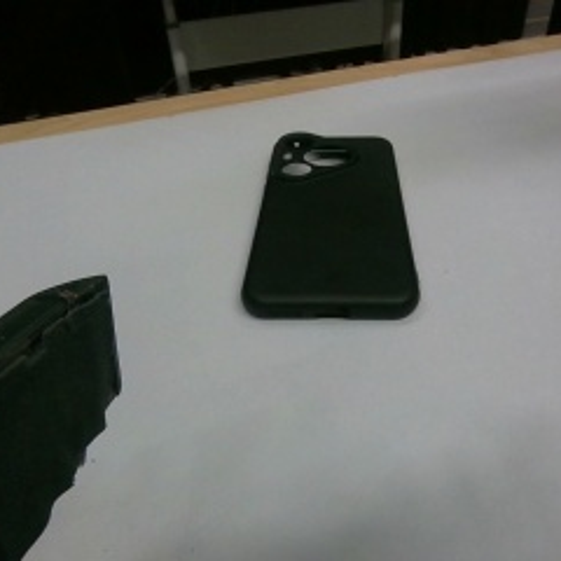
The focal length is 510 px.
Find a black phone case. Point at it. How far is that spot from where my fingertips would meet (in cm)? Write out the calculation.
Where the fingertips would meet: pixel (358, 315), depth: about 11.4 cm
Black phone case: pixel (330, 265), depth: about 23.3 cm
Ahead = object depth - fingertip depth = 23.3 - 11.4 = 11.9 cm
Right of the fingertips: about -0.3 cm
Down from the fingertips: about -1.5 cm
Straight-line distance = sqrt(ahead^2 + right^2 + down^2) = sqrt(11.9^2 + (-0.3)^2 + (-1.5)^2) = 12.0 cm
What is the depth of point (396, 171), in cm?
29.9
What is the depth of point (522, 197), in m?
0.292
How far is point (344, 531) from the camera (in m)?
0.151
